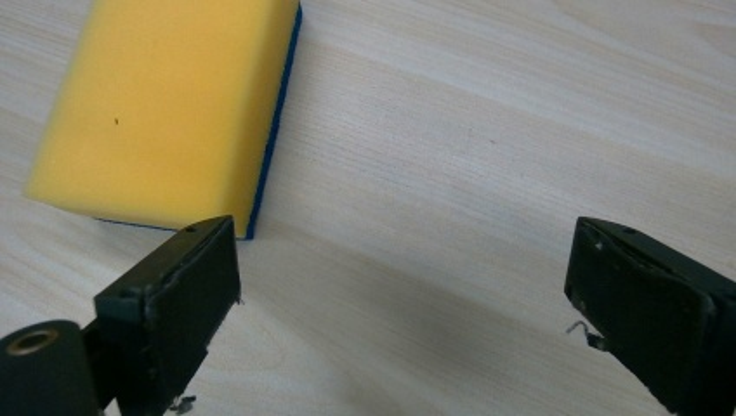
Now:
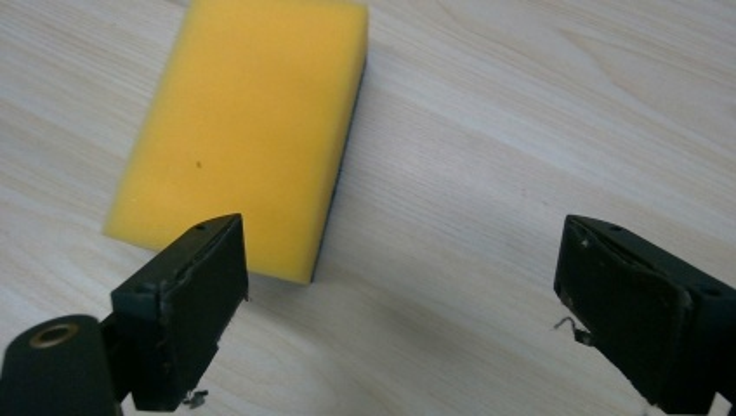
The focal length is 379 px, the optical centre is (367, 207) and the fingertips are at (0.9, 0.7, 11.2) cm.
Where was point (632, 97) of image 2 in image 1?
[584, 25]
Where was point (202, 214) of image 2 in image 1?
[123, 170]
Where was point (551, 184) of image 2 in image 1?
[497, 121]
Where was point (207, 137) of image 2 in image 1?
[124, 94]
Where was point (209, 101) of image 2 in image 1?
[125, 59]
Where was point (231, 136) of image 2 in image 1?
[148, 91]
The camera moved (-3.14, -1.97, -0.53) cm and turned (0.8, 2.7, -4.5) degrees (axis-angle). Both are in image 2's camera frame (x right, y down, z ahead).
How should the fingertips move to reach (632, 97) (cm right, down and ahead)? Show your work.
In image 1: (584, 25)
Lens distortion: small
With the camera's turn undone = (584, 25) rotated by (-0.8, -2.7, 4.5) degrees = (572, 52)
Shift in x = 572 − 632 = -60 px
Pixels from centre = 572 − 367 = 205 px
Depth = (focal length × move right − pixels from centre × move ahead) ÷ shift = (379 × (-3.14) − 205 × (-0.53)) ÷ (-60) = (-1190.06 − (-108.65)) ÷ (-60) = -1081.41 ÷ (-60) = 18.0 cm
Right of the camera ≈ 12.8 cm
Down from the camera ≈ -5.3 cm
From the fingertips = (right, down, depth) − fingertips = (12.8, -5.3, 18.0) − (0.9, 0.7, 11.2) = (11.9, -6.0, 6.8) cm
If I closed now, would that point be between the fingertips? no
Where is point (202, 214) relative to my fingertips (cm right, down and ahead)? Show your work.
In image 1: (123, 170)
Lens distortion: small
With the camera's turn undone = (123, 170) rotated by (-0.8, -2.7, 4.5) degrees = (101, 154)
Shift in x = 101 − 202 = -101 px
Pixels from centre = 101 − 367 = -266 px
Depth = (focal length × move right − pixels from centre × move ahead) ÷ shift = (379 × (-3.14) − (-266) × (-0.53)) ÷ (-101) = (-1190.06 − 140.98) ÷ (-101) = -1331.04 ÷ (-101) = 13.2 cm
Right of the camera = (x − centre x) × depth ÷ focal length = (202 − 367) × 13.2 ÷ 379 = -5.7 cm
Down from the camera = (y − centre y) × depth ÷ focal length = (214 − 207) × 13.2 ÷ 379 = 0.2 cm
From the fingertips = (right, down, depth) − fingertips = (-5.7, 0.2, 13.2) − (0.9, 0.7, 11.2) = (-6.6, -0.5, 2.0) cm
If I closed now, would that point be between the fingertips? no
